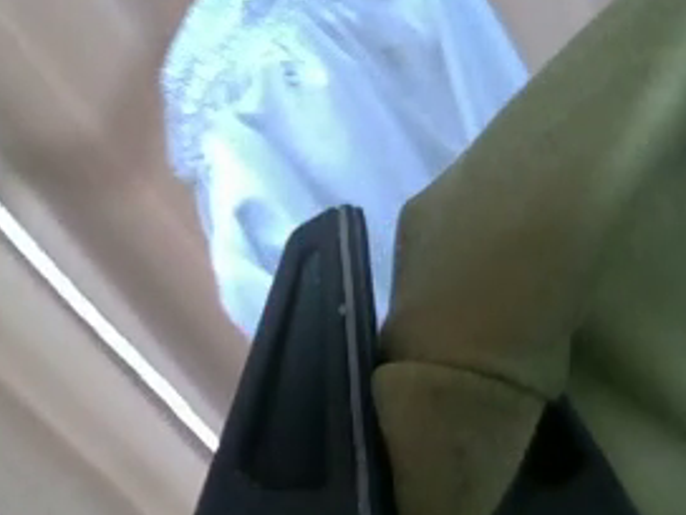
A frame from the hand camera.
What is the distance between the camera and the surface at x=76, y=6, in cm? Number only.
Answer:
71.2
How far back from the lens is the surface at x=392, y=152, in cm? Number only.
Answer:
46.7
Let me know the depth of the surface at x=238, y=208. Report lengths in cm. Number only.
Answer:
38.0
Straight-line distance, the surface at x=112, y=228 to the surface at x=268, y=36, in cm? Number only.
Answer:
43.0
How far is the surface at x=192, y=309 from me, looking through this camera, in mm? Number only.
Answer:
858
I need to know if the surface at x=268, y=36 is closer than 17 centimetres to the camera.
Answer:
No.
